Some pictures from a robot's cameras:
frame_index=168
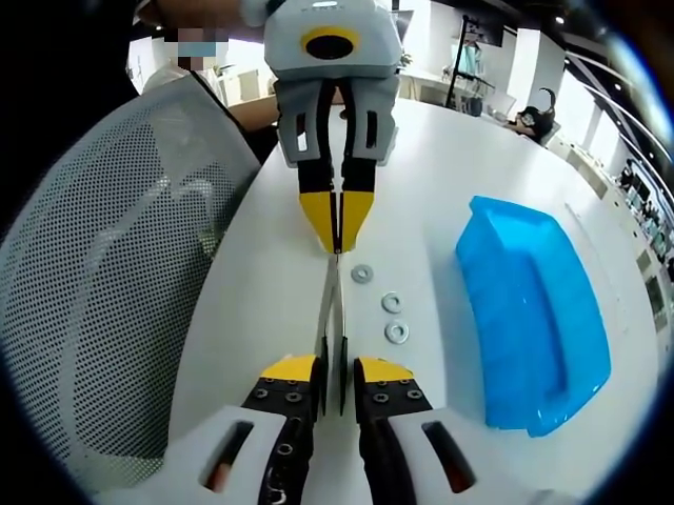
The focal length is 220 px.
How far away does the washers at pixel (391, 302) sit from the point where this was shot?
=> I'd estimate 14.6 cm.
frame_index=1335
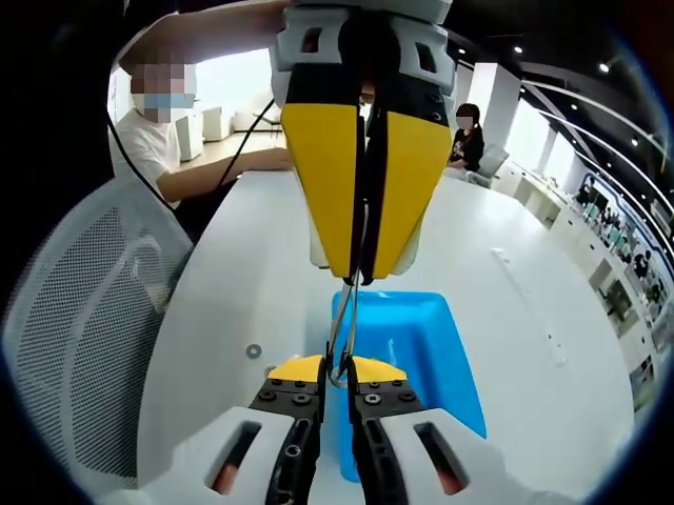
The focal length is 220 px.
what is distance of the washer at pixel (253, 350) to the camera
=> Approximately 19.8 cm.
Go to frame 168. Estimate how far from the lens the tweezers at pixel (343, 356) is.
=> Around 12.2 cm.
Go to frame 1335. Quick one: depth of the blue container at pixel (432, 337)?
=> It's 21.6 cm away.
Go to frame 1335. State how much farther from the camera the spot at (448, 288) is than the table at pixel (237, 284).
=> Estimated 4.9 cm.
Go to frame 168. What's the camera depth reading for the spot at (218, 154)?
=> Around 20.1 cm.
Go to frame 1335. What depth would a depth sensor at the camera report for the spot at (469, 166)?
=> It's 171.2 cm away.
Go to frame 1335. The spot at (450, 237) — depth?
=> Maybe 41.7 cm.
